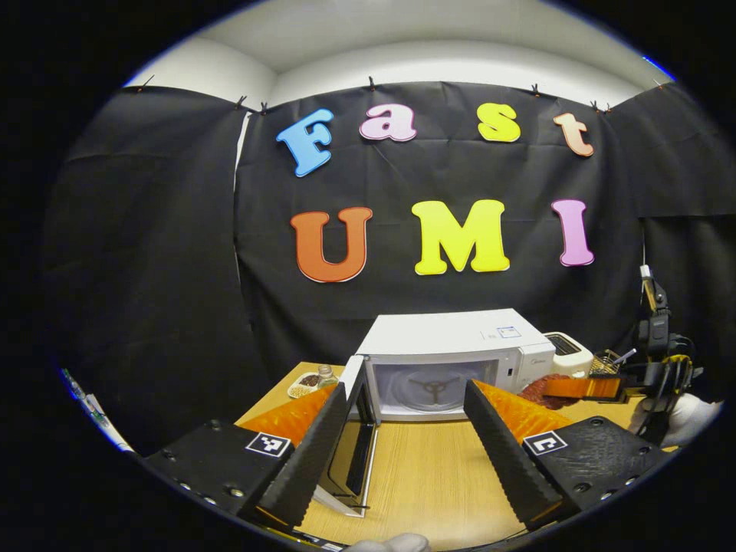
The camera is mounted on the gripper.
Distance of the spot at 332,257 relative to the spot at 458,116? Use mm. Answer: roughly 812 mm
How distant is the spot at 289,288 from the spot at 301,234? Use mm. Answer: roughly 227 mm
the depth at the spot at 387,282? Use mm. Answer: roughly 838 mm
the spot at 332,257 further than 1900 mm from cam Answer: no
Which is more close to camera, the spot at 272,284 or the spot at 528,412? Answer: the spot at 528,412
